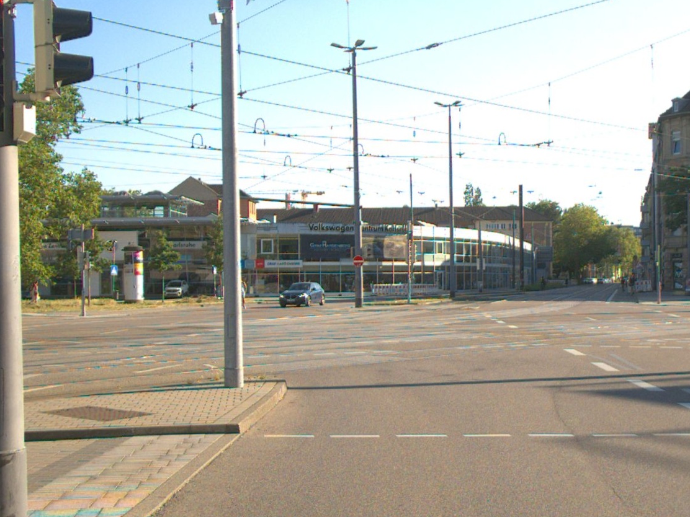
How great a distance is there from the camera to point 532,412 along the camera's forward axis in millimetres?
12240

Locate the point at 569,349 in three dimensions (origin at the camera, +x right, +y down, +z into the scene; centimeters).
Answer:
(495, 192, 2181)

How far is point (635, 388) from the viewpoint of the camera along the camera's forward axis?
14824 millimetres

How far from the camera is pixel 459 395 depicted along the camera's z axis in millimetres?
13972

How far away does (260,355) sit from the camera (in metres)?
21.1

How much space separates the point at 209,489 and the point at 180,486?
0.22 meters

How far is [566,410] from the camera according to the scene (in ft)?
40.8

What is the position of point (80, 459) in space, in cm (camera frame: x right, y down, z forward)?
(-230, 167, 887)

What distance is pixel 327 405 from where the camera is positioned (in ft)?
41.6

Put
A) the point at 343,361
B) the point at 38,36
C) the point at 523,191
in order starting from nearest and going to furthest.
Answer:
1. the point at 38,36
2. the point at 343,361
3. the point at 523,191

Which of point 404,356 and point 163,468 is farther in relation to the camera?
point 404,356

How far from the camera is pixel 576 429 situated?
10883mm

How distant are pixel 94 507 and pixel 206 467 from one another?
5.05 feet

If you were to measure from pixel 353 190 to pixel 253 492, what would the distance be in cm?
4799

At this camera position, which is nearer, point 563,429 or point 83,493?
point 83,493

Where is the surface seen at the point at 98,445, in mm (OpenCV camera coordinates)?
(-2337, 1697, 9658)

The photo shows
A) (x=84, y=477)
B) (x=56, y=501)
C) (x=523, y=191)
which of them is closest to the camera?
(x=56, y=501)

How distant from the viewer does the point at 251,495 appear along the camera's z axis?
7.35m

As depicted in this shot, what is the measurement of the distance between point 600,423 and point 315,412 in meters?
3.37

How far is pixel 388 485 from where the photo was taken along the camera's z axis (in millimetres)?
7624

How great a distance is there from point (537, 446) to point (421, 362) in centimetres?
928

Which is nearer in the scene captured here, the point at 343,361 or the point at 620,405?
the point at 620,405

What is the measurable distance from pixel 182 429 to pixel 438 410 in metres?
3.49
